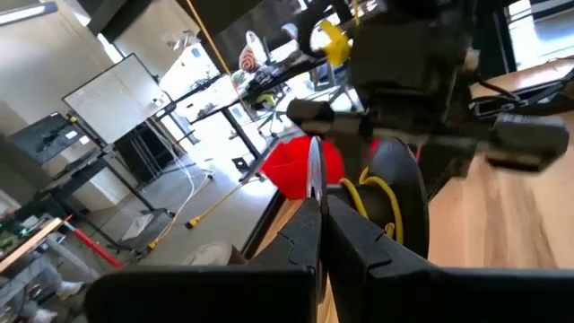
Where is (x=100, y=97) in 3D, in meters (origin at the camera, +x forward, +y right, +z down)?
(3.589, -2.356, -0.837)

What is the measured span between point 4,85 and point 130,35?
5.133 feet

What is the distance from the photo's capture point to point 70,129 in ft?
9.032

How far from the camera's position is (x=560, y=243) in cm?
31.1

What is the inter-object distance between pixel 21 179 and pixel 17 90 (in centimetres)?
110.0

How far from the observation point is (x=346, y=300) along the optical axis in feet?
0.242

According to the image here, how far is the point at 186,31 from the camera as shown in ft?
12.288

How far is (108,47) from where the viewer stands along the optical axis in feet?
13.155

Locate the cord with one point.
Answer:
[395,205]

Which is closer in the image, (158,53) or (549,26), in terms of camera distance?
(549,26)

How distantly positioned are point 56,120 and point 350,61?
3.345m

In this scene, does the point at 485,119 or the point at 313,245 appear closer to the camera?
the point at 313,245

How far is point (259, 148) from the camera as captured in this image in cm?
348.1

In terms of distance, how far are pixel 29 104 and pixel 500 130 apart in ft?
15.903

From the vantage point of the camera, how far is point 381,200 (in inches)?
5.79

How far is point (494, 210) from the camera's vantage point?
38.2 cm

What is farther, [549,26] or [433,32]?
[549,26]

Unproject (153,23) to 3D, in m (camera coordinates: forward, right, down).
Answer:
(3.792, -1.791, -1.853)
